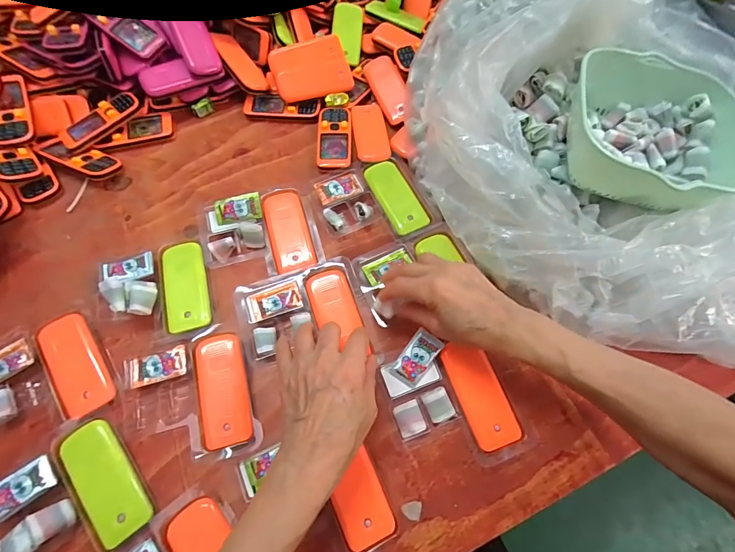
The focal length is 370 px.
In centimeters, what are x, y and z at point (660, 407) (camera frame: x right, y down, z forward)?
(20.7, 9.3, 26.3)

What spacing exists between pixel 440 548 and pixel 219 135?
54.3 centimetres

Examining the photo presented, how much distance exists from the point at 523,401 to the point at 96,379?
0.423 meters

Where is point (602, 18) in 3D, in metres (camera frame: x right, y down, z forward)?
(0.238, -0.259, 0.375)

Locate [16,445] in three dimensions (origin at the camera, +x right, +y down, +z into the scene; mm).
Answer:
(-333, 161, 353)

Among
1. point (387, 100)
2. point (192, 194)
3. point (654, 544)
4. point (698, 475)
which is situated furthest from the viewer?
point (654, 544)

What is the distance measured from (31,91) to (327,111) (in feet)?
1.256

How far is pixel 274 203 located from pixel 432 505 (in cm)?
35.6

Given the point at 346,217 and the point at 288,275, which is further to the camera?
the point at 346,217

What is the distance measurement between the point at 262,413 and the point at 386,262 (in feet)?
0.675

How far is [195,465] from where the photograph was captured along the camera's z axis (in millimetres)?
345

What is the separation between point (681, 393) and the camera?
0.871ft

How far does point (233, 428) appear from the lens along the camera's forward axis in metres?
0.346

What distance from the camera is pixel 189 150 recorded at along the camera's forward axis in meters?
0.501

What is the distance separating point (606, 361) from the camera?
287 mm

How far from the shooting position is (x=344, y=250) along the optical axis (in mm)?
440

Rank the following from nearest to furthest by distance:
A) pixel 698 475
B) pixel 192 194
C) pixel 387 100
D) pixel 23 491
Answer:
pixel 698 475 < pixel 23 491 < pixel 192 194 < pixel 387 100

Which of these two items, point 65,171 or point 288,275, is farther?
point 65,171

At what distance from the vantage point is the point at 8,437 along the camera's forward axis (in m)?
0.353

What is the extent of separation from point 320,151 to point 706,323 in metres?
0.445

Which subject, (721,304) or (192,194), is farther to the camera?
(192,194)

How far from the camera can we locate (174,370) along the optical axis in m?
0.367

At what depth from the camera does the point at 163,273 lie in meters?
0.407
